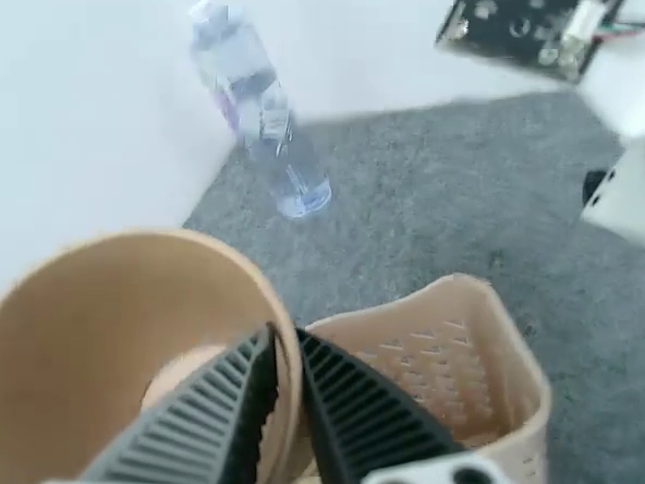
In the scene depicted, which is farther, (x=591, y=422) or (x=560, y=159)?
(x=560, y=159)

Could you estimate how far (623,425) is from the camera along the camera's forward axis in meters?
0.288

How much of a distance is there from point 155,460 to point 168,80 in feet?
1.856

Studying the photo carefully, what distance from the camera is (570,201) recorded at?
1.363 ft

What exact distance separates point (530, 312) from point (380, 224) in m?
0.166

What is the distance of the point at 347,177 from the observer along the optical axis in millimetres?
544

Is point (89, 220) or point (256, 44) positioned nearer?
point (256, 44)

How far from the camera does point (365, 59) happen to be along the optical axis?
590 mm

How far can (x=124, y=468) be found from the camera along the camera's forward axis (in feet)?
0.267

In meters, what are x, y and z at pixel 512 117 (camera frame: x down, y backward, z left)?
(-0.130, -0.516, -0.199)

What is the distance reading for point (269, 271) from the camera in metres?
0.485

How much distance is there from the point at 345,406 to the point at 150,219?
1.666 ft

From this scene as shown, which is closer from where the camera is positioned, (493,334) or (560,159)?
(493,334)

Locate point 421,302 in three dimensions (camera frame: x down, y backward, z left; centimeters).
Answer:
(2.7, -21.9, -4.4)

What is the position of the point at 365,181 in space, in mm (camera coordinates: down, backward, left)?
(-65, -529, -46)

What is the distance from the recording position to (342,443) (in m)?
0.089

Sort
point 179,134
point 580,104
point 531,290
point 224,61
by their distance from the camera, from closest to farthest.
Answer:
point 531,290
point 224,61
point 580,104
point 179,134

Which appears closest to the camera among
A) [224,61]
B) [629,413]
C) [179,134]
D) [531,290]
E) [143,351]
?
[143,351]

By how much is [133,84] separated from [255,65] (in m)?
0.186

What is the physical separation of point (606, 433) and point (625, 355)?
2.17 inches

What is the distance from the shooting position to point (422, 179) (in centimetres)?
49.8

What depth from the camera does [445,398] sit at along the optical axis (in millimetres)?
271

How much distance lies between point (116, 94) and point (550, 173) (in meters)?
0.437
